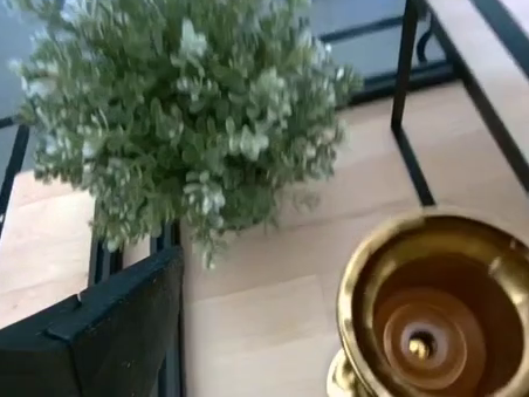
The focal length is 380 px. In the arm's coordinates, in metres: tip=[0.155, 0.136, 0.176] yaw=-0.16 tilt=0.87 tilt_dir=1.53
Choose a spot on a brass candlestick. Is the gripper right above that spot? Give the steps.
Brass candlestick: pixel (464, 324)
Going straight down, the gripper lands at: (333, 346)
Error right in the picture ≈ 0.028 m
Error up in the picture ≈ -0.024 m (measured in the arm's xy plane; from this camera angle, the point appears above the landing spot)
Picture right, in the arm's axes = (cos(yaw), sin(yaw)) = (cos(-0.16), sin(-0.16)) = (0.987, -0.159)
Picture up, in the arm's axes = (-sin(yaw), cos(yaw)) = (0.159, 0.987)
Move = error right * picture right + error up * picture up = 0.028 * (0.987, -0.159) + (-0.024) * (0.159, 0.987) = (0.024, -0.028) m
Target = tip + move = (0.155, 0.136) + (0.024, -0.028) = (0.179, 0.108) m
Distance to move = sqrt(0.024^2 + (-0.028)^2) = 0.037 m
Lined up (within 0.02 m)? 0.037 >= 0.02, so no
